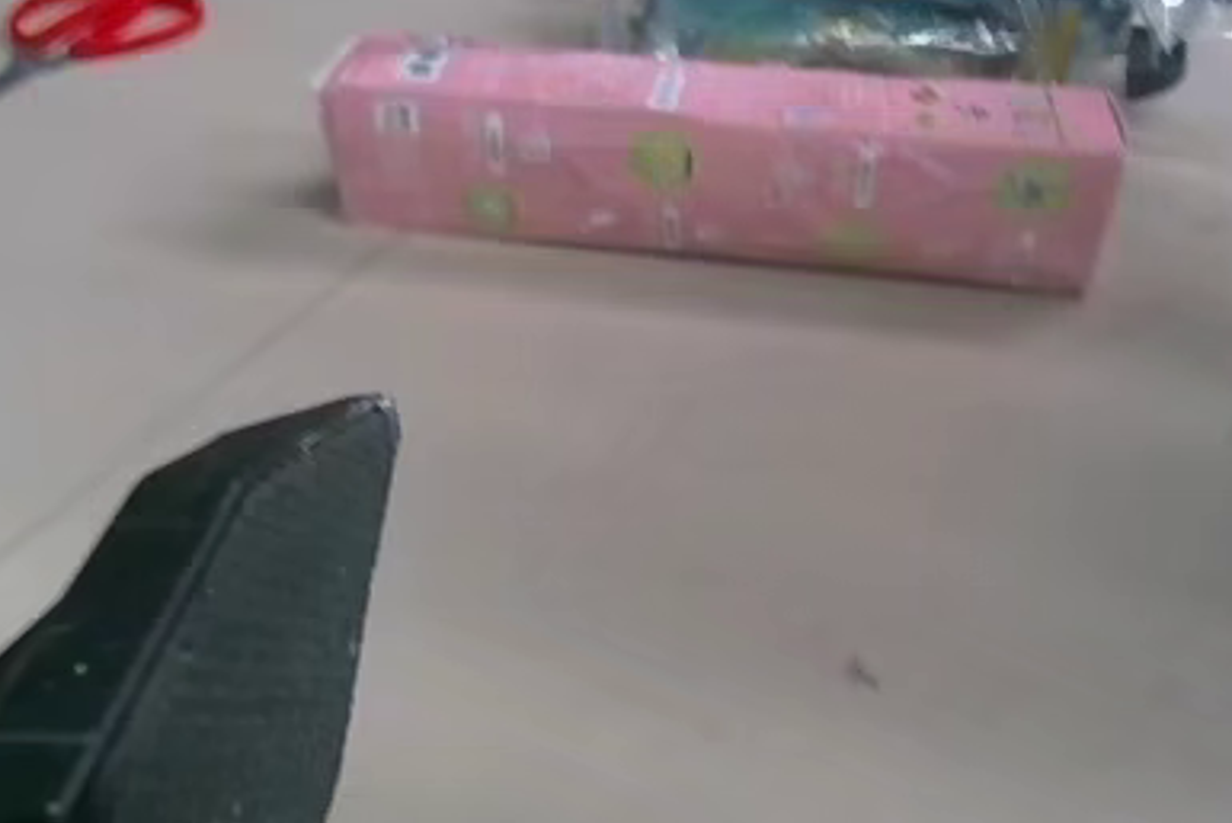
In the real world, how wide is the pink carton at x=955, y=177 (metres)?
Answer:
0.061 metres
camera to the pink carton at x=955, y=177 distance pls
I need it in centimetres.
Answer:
39.5 centimetres
